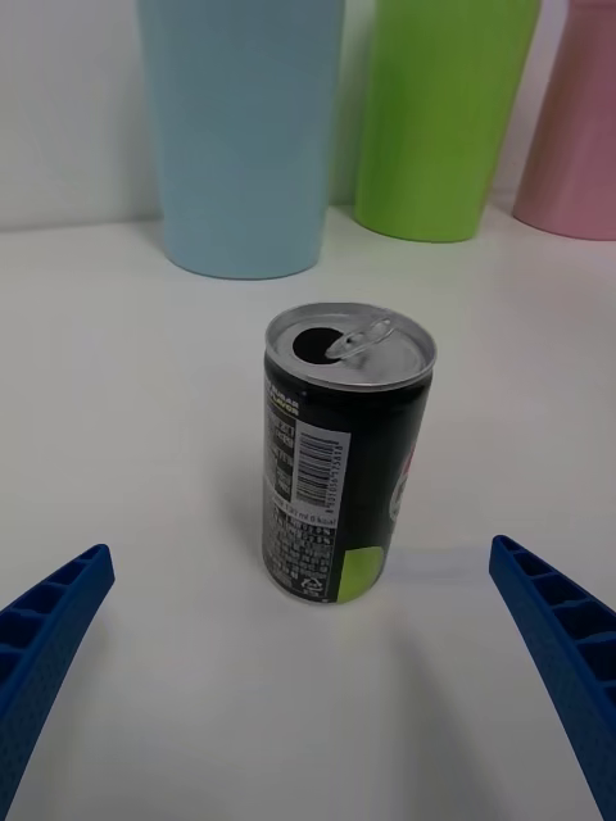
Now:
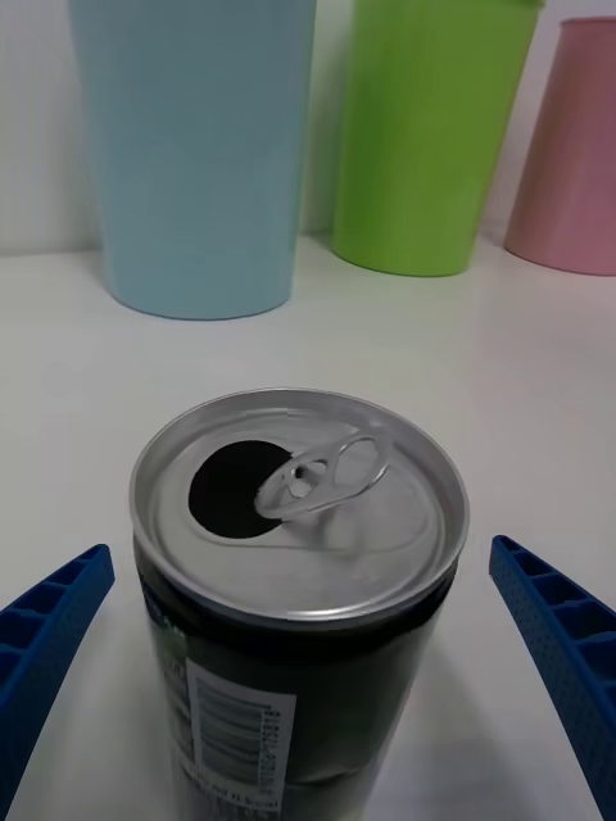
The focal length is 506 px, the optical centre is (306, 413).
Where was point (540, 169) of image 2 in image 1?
[547, 142]
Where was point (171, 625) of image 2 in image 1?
[291, 401]
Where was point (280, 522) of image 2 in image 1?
[340, 359]
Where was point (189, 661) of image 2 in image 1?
[298, 420]
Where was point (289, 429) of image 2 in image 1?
[341, 321]
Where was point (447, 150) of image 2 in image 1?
[458, 128]
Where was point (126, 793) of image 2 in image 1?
[232, 562]
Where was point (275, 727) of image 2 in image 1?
[339, 458]
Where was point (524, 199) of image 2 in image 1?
[531, 170]
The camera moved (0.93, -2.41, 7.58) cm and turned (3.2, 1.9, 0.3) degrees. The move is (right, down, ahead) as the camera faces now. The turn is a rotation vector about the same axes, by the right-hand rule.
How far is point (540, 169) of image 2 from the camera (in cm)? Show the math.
Match in image 1: (547, 142)
Lens distortion: small
Corrected for the turn = (547, 142) rotated by (-3.2, -1.9, -0.3) degrees = (519, 180)
Shift in x = 519 − 540 = -21 px
Pixels from centre = 519 − 306 = 213 px
Depth = (focal length × move right − pixels from centre × move ahead) ÷ shift = (506 × 0.93 − 213 × 7.58) ÷ (-21) = (470.58 − 1614.54) ÷ (-21) = -1143.96 ÷ (-21) = 54.5 cm
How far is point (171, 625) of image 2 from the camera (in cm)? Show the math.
Match in image 1: (291, 401)
Lens distortion: small
Corrected for the turn = (291, 401) rotated by (-3.2, -1.9, -0.3) degrees = (274, 429)
Shift in y = 429 − 625 = -196 px
Pixels from centre = 429 − 413 = 16 px
Depth = (focal length × move down − pixels from centre × move ahead) ÷ shift = (506 × (-2.41) − 16 × 7.58) ÷ (-196) = (-1219.46 − 121.28) ÷ (-196) = -1340.74 ÷ (-196) = 6.8 cm
